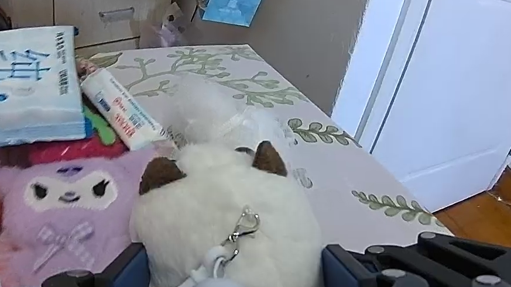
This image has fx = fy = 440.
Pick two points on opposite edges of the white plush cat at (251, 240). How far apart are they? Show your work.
Physical size ≈ 6.8 cm
Edge pixels: (131, 237), (322, 243)
Size in pixels = √((322 − 131)² + (243 − 237)²) = 191 px
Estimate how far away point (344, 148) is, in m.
0.350
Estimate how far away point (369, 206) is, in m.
0.298
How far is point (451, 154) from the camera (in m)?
1.091
